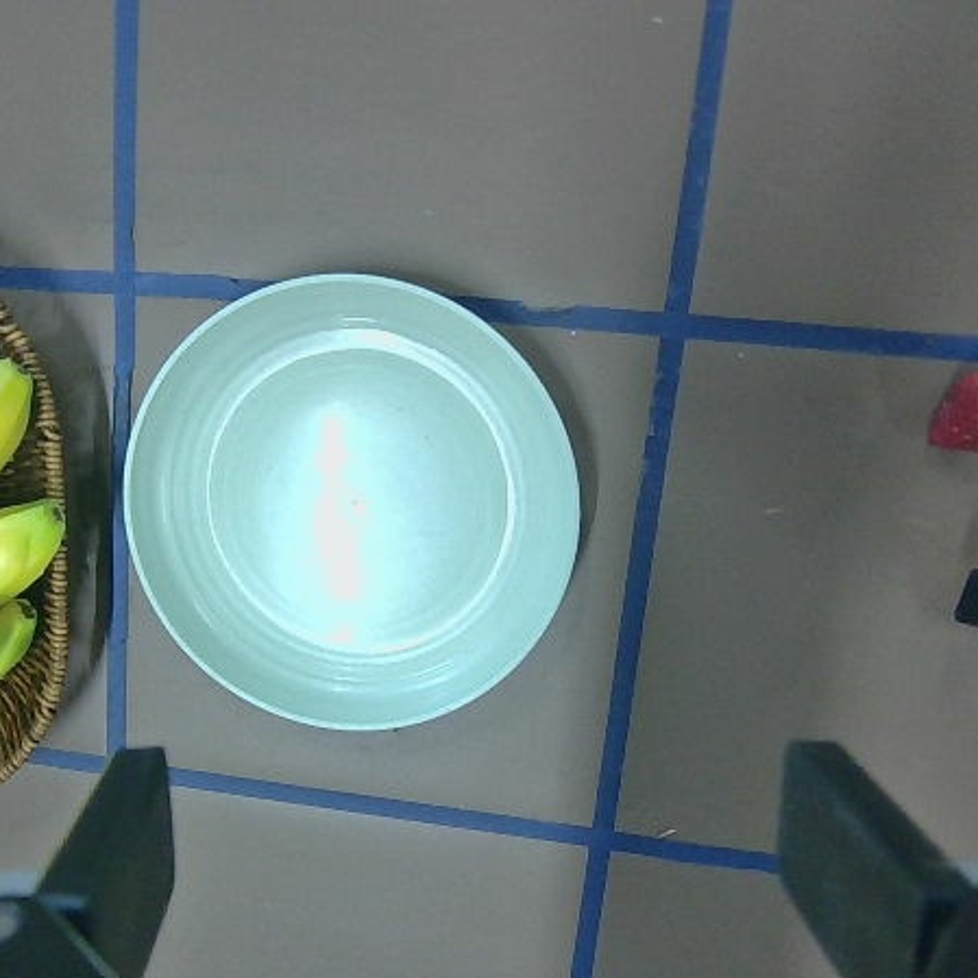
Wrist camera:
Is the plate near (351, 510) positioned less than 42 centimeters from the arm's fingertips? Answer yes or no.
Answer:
yes
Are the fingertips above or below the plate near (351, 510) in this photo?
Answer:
below
